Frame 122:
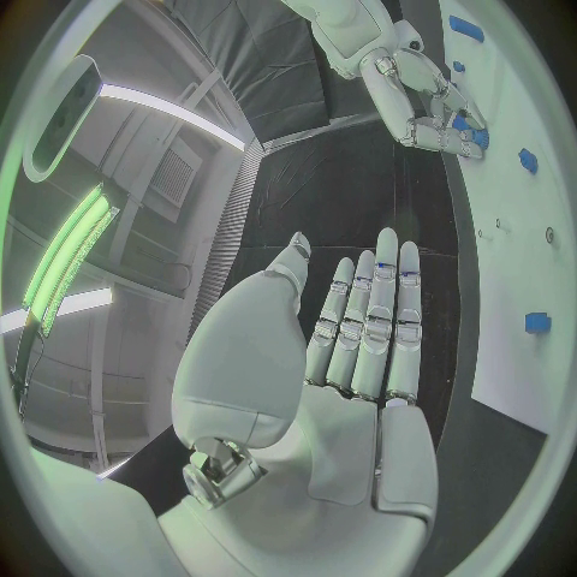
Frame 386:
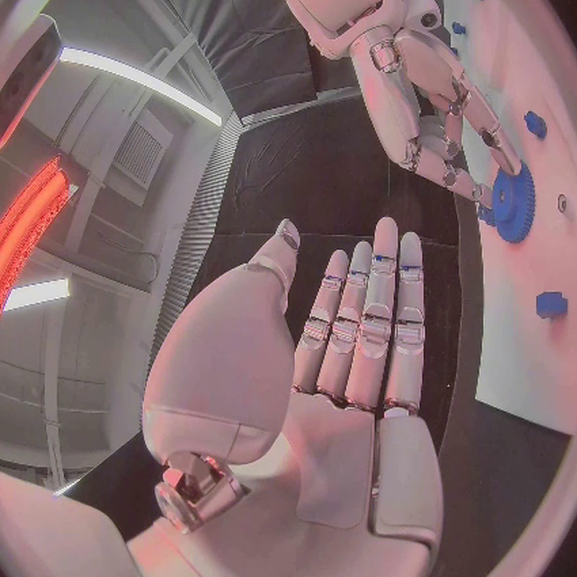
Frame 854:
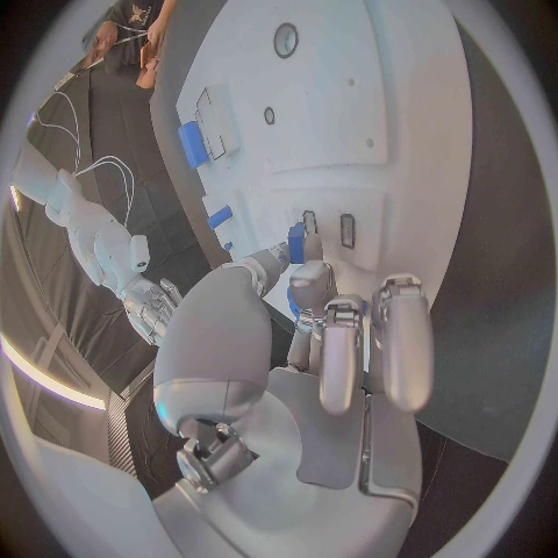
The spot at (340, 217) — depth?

Looks like 0.11 meters.

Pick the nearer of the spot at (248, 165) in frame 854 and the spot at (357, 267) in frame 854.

The closer one is the spot at (357, 267) in frame 854.

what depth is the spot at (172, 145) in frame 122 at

1.34 meters, roughly.

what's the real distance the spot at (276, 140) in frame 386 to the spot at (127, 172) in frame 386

That's roughly 1.59 meters.

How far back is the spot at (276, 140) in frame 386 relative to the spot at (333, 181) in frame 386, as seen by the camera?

The spot at (276, 140) in frame 386 sits 0.27 meters further back.

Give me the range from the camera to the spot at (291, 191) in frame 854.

The camera is 0.14 meters from the spot at (291, 191) in frame 854.

